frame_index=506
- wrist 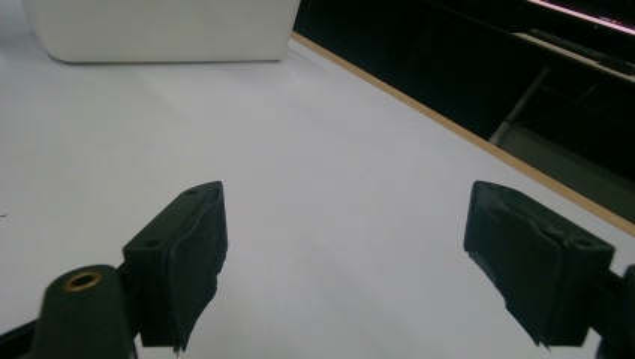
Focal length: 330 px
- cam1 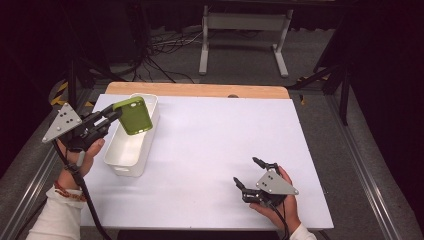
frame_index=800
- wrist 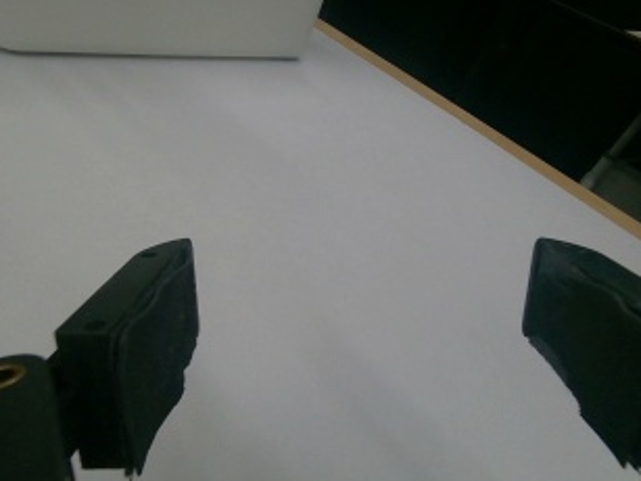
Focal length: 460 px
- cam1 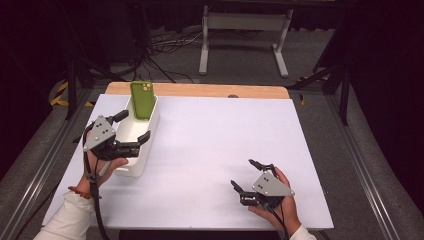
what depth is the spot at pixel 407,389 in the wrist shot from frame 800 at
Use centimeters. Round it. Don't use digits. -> Nineteen centimetres
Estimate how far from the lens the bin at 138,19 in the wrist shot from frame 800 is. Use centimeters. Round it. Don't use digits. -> Thirty-two centimetres
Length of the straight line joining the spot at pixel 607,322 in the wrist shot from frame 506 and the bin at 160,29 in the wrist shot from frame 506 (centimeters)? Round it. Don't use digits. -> Thirty-seven centimetres
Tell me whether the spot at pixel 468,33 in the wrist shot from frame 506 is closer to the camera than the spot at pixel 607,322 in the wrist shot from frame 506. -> No
